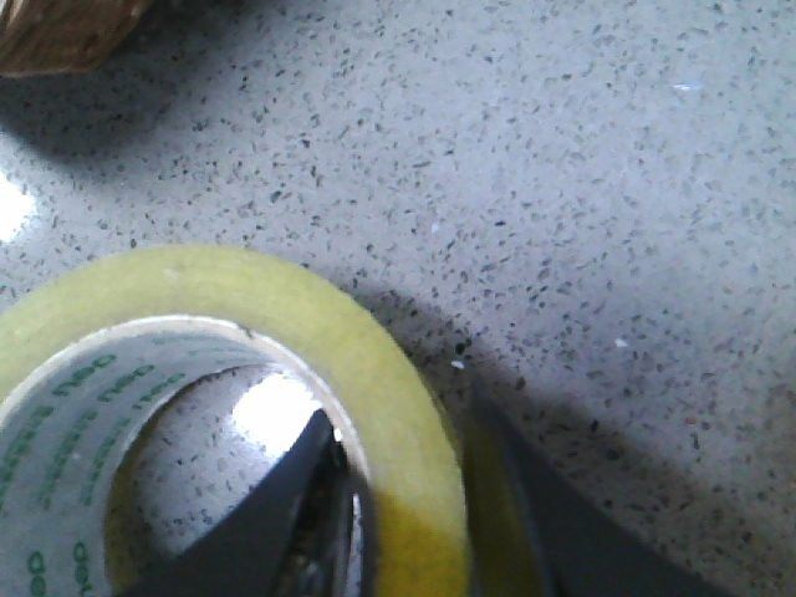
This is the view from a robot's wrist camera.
Q: I need to line up with the brown basket near 47,36. How far sideways in millimetres? Roughly is fine.
A: 86 millimeters to the left.
Q: tcp to the brown basket near 47,36 along the approach axis, how far
[millimetres] Roughly is fine.
A: Approx. 59 millimeters.
